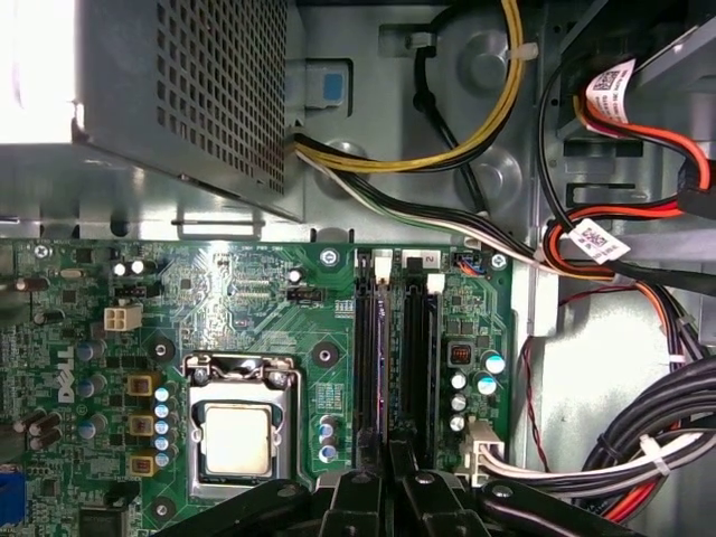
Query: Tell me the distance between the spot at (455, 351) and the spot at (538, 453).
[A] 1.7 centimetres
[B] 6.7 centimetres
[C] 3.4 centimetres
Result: B
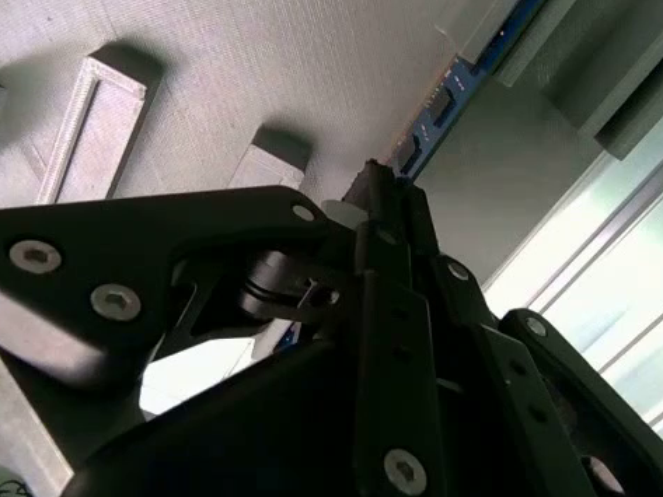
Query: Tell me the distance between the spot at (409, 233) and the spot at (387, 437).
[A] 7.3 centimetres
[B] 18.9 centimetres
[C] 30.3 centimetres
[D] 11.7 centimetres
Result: A
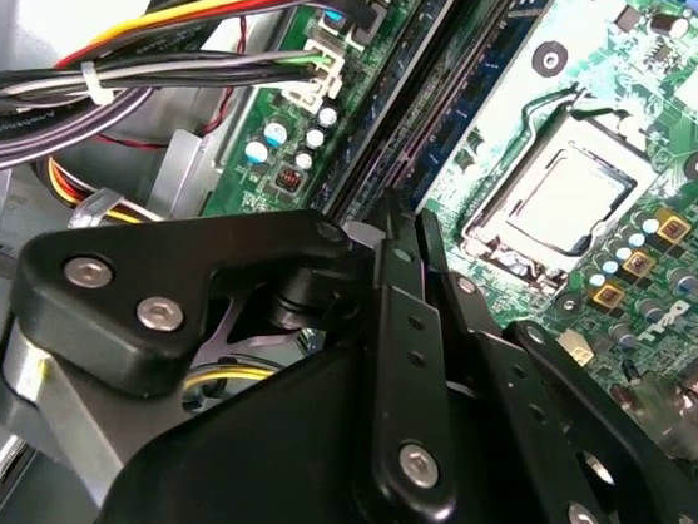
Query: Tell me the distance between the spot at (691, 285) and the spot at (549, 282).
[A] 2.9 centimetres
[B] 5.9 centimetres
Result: B
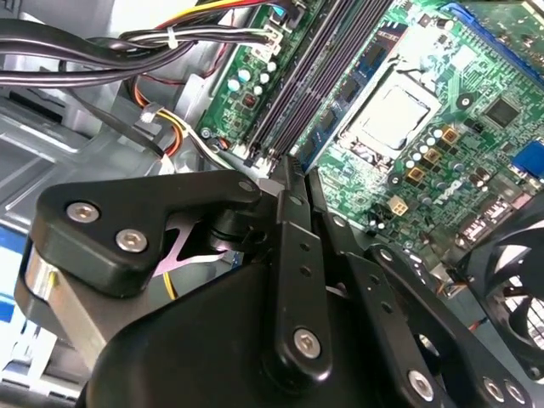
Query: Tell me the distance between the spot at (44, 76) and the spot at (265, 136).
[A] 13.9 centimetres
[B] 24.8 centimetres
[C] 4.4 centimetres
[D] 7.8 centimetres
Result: A
